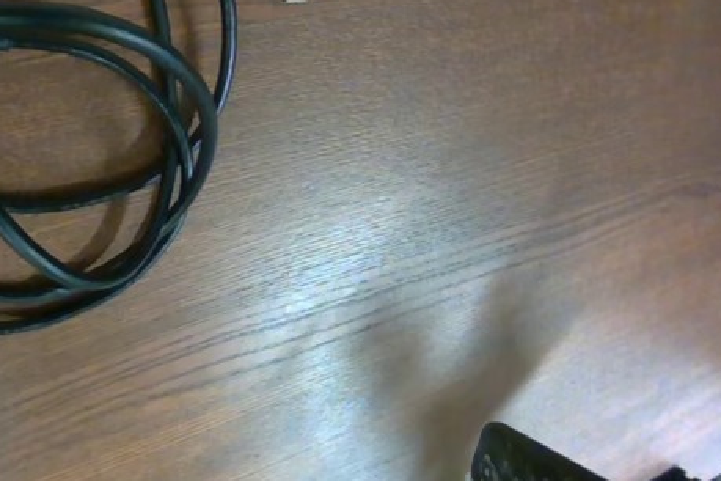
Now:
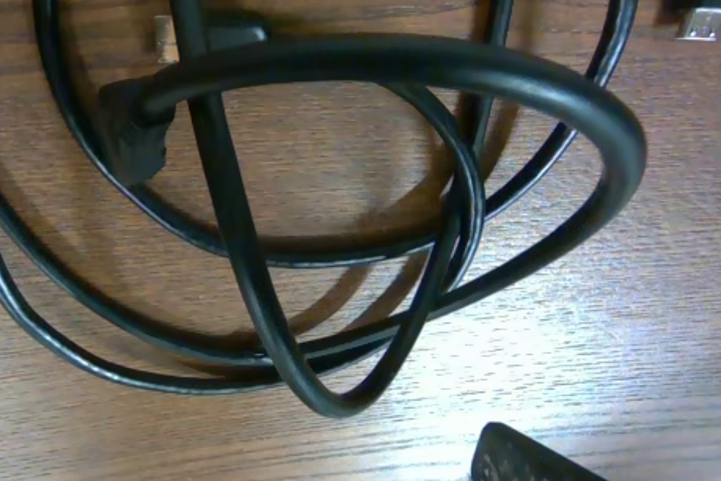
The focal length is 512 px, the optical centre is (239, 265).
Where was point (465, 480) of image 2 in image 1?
[267, 364]
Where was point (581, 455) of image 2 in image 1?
[345, 322]
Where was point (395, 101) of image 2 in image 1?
[101, 69]
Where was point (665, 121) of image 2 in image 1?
[302, 60]
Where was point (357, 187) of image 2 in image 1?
[95, 140]
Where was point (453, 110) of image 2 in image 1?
[146, 72]
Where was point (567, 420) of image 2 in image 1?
[323, 297]
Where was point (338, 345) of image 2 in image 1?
[115, 265]
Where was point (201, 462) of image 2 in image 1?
[37, 400]
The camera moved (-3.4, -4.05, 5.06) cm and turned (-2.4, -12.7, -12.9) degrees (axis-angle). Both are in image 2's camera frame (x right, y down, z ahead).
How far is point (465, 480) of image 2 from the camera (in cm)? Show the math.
Same point in image 1: (267, 364)
Lens distortion: small
With the camera's turn undone = (267, 364) rotated by (2.4, 12.7, 12.9) degrees = (361, 362)
Shift in y = 362 − 480 = -118 px
Pixels from centre = 362 − 265 = 97 px
Depth = (focal length × move down − pixels from centre × move ahead) ÷ shift = (512 × (-4.05) − 97 × 5.06) ÷ (-118) = (-2073.6 − 490.82) ÷ (-118) = -2564.42 ÷ (-118) = 21.7 cm
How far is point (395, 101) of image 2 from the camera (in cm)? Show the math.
Same point in image 1: (101, 69)
Lens distortion: small
With the camera's turn undone = (101, 69) rotated by (2.4, 12.7, 12.9) degrees = (264, 36)
Shift in x = 264 − 395 = -131 px
Pixels from centre = 264 − 239 = 25 px
Depth = (focal length × move right − pixels from centre × move ahead) ÷ shift = (512 × (-3.4) − 25 × 5.06) ÷ (-131) = (-1740.8 − 126.5) ÷ (-131) = -1867.3 ÷ (-131) = 14.3 cm
